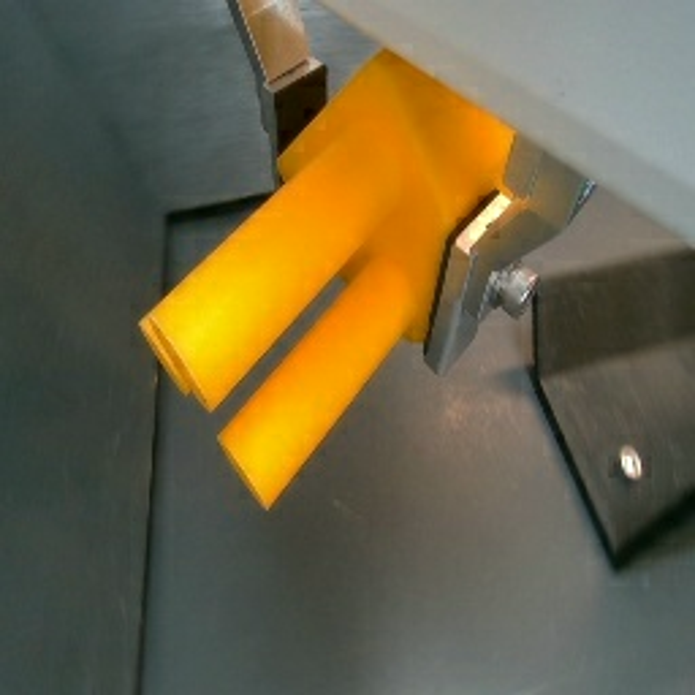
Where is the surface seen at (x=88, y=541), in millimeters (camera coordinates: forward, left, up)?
(171, 102, -58)

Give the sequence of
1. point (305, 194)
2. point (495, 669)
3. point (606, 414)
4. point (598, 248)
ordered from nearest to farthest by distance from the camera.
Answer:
point (305, 194)
point (495, 669)
point (606, 414)
point (598, 248)

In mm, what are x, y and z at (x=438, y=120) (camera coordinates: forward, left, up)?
(104, -24, 42)

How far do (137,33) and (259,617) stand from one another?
10.86 inches

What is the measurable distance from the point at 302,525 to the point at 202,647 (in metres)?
0.057

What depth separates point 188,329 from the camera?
86mm

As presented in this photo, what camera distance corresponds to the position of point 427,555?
195 millimetres

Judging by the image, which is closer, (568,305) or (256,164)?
(568,305)

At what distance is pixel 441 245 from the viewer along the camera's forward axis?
0.368ft

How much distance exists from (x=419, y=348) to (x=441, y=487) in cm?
6.4

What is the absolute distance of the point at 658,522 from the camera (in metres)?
0.192

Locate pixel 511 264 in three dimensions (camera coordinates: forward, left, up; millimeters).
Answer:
(108, -44, 16)

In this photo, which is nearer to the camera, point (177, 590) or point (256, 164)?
point (177, 590)

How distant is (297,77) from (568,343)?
0.573ft

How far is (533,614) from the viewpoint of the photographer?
0.599ft

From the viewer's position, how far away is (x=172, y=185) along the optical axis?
28.9cm

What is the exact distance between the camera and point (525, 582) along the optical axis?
189 mm

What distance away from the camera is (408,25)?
0.243ft

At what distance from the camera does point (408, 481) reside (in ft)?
0.692

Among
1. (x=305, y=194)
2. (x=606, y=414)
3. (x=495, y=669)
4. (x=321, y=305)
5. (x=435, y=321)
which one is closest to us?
(x=305, y=194)

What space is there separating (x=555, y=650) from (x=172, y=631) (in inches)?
6.38

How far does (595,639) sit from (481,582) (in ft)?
0.158

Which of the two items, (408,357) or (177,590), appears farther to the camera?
(408,357)
